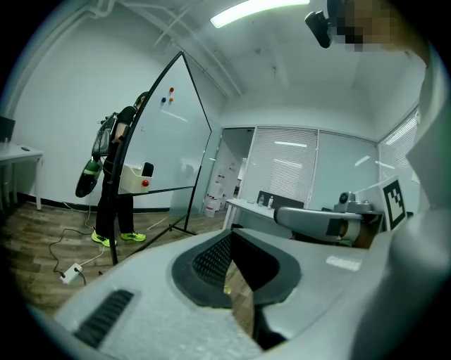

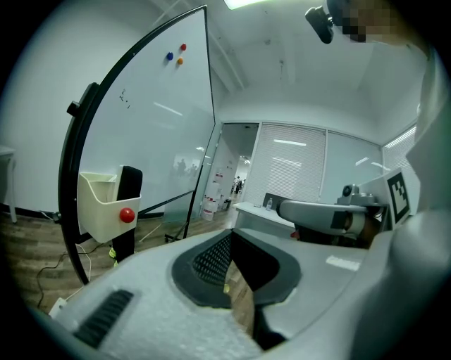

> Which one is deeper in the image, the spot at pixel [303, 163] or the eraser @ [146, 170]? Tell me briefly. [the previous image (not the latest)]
Looks like the spot at pixel [303, 163].
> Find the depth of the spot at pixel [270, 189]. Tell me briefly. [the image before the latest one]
Approximately 193 centimeters.
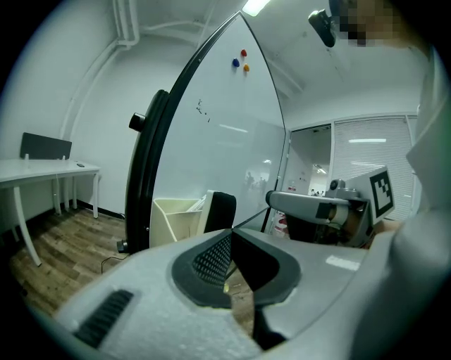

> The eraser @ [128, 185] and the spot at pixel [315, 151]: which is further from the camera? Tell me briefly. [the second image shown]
The spot at pixel [315, 151] is farther.
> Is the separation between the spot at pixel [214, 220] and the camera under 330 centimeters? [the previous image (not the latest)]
Yes
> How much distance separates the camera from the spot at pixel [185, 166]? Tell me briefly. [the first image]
I'd estimate 106 centimeters.
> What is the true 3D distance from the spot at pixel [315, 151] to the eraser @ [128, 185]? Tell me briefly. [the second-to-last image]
Approximately 226 centimeters.
